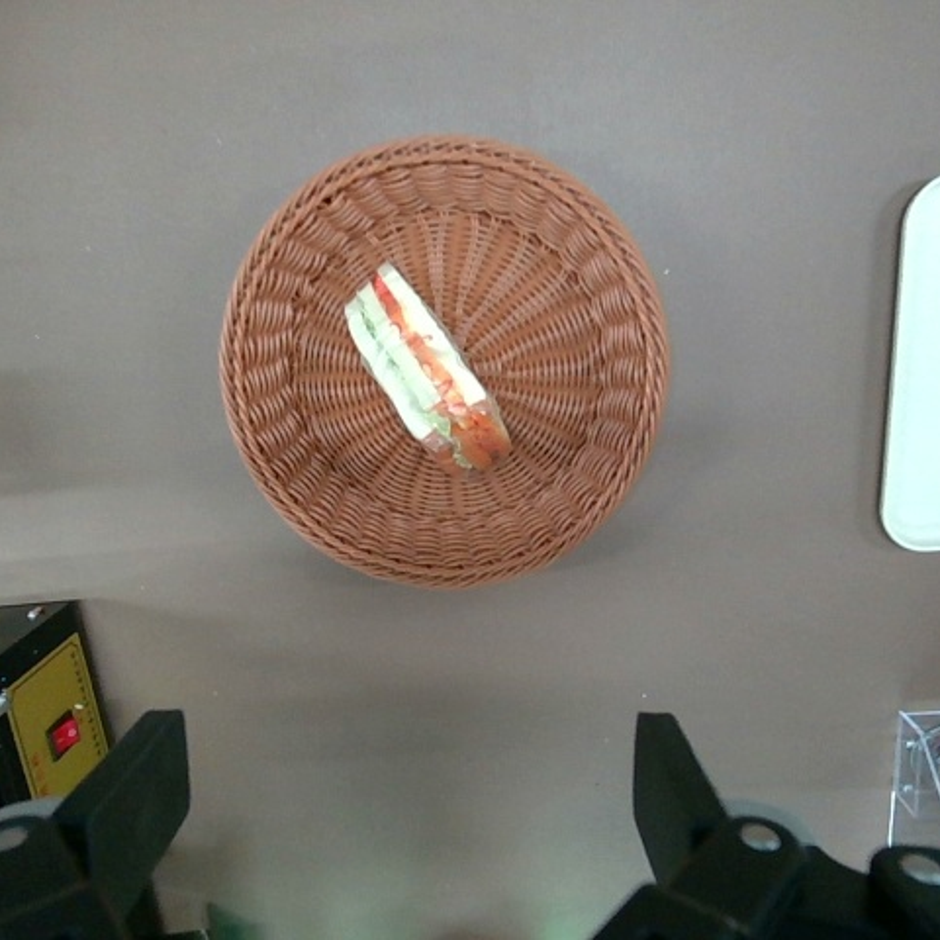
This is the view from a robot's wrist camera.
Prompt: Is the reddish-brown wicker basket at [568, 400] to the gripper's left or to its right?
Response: right

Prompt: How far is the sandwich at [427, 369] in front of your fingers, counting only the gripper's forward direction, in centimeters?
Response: 30.0 centimeters

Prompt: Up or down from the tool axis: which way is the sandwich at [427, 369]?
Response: up

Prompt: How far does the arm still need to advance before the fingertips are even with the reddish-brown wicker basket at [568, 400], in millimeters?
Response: 392 millimeters

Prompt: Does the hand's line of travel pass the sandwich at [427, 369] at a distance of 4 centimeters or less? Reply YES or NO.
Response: NO

